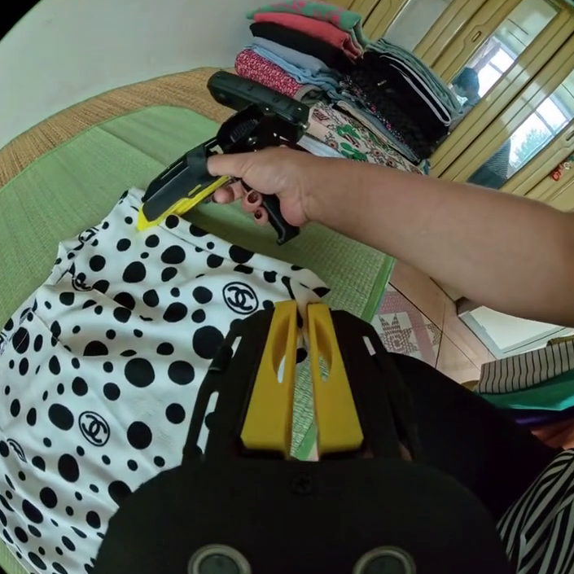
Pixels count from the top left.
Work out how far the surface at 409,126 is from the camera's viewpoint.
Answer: 626 millimetres
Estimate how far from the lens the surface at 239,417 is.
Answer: 65 millimetres
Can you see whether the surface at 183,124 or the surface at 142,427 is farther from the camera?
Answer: The surface at 183,124
